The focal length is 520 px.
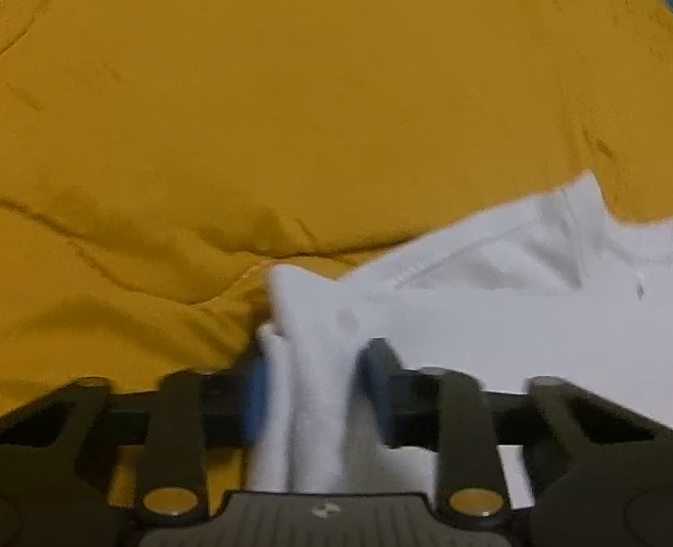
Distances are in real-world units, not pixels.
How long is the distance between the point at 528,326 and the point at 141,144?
147 millimetres

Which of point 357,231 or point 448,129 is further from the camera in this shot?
point 448,129

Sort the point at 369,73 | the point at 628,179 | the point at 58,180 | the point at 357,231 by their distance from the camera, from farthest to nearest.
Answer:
the point at 628,179 > the point at 369,73 > the point at 357,231 > the point at 58,180

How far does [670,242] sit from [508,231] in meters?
0.172

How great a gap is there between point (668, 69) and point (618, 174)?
421mm

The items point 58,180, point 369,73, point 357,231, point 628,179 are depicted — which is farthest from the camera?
point 628,179

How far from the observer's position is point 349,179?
196 millimetres

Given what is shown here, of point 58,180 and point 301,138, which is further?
point 301,138

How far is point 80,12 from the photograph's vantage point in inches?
6.65

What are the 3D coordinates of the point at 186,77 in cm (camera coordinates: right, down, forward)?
(-5.7, -7.3, 18.2)

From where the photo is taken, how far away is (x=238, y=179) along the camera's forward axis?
0.564 ft

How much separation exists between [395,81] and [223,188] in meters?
0.119

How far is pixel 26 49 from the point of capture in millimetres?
149

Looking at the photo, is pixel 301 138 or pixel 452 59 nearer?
pixel 301 138

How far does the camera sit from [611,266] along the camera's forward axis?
0.788ft

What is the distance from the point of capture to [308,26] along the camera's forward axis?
0.761ft

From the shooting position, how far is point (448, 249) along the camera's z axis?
0.612ft

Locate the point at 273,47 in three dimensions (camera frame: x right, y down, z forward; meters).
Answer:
(-0.027, -0.099, 0.213)

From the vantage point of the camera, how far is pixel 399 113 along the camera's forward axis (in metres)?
0.232

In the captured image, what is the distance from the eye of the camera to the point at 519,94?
11.79 inches

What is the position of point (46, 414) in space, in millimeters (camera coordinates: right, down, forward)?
(-52, 27, 82)

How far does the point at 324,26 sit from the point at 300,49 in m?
0.028

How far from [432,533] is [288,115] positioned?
0.562 feet
